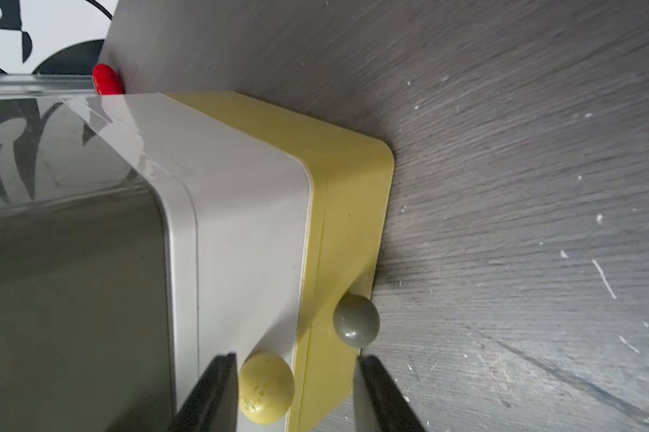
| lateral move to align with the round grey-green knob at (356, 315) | 0.030 m to the right |
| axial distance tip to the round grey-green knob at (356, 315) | 0.088 m |
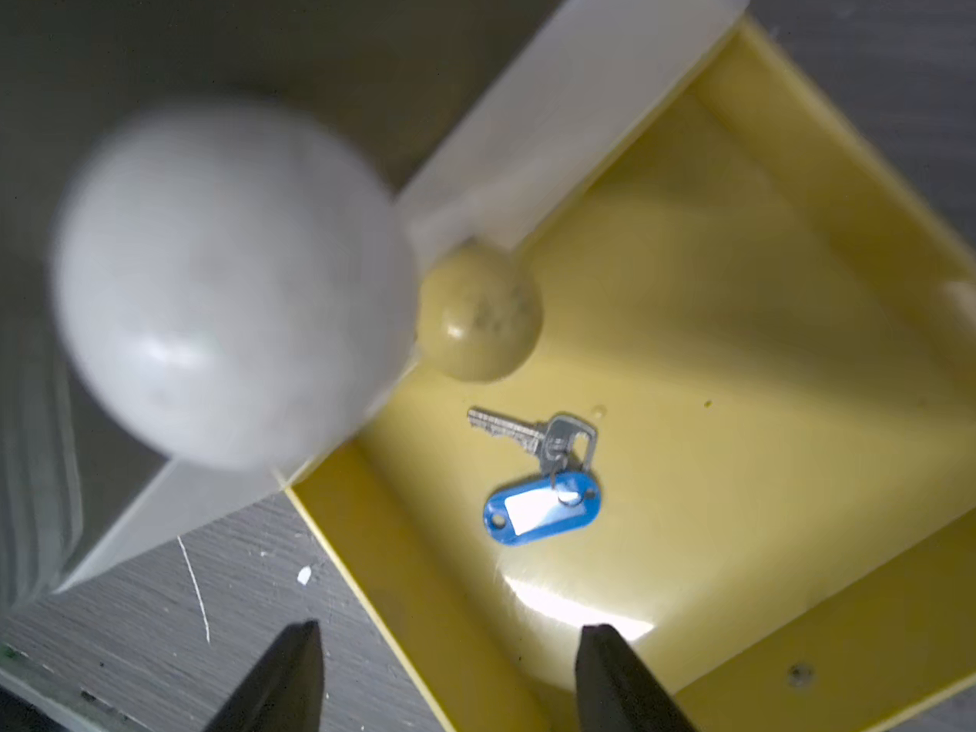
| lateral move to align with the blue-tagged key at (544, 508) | 0.032 m to the right |
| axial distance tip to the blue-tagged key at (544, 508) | 0.102 m |
